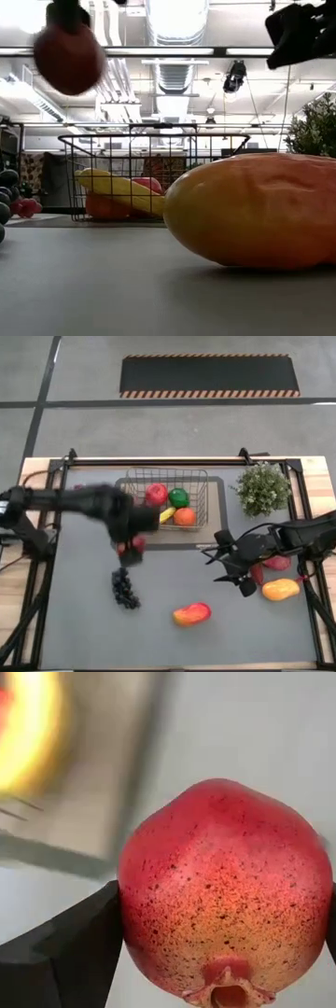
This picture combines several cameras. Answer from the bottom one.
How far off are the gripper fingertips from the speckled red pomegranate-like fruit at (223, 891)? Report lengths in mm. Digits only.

32

